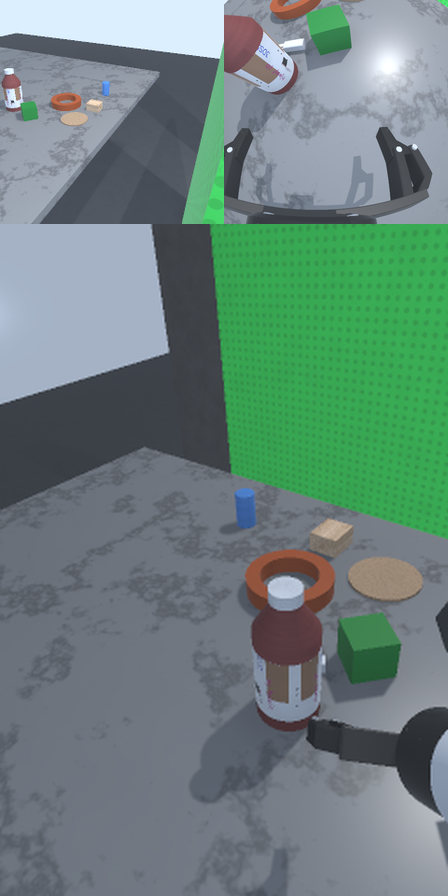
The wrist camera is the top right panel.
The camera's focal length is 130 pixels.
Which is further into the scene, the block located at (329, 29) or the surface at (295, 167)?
the surface at (295, 167)
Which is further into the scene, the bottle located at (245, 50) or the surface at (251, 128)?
the surface at (251, 128)
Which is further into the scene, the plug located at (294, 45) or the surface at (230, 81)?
the surface at (230, 81)
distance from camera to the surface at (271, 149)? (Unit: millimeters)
172 mm
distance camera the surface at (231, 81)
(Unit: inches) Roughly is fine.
8 in
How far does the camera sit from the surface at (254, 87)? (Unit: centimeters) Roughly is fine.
19 cm
